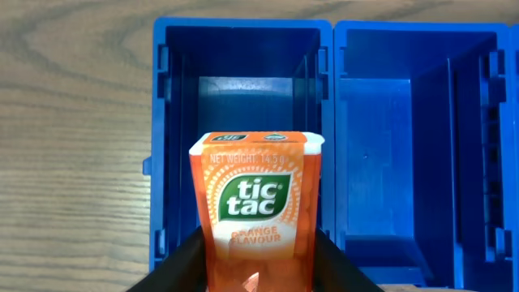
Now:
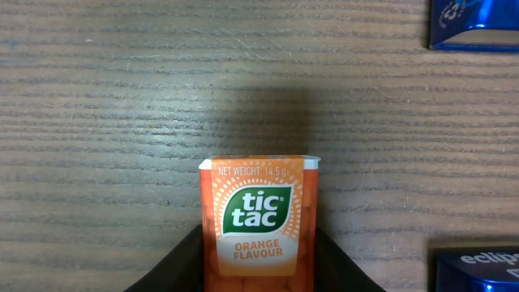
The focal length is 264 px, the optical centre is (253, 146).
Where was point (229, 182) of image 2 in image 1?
moved
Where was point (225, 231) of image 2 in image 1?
moved
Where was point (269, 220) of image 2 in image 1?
moved
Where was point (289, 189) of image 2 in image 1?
moved
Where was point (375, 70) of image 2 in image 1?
out of view
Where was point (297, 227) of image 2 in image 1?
moved
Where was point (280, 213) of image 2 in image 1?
moved
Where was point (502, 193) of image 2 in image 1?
out of view
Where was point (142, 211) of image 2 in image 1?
out of view
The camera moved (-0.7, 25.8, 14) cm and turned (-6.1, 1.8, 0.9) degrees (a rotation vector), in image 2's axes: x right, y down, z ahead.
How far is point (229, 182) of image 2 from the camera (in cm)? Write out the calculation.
Match in image 1: it moved, so can't triangulate
Depth by eye: about 7.1 cm
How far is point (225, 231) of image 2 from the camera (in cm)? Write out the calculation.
Match in image 1: it moved, so can't triangulate
Depth by eye: about 7.2 cm
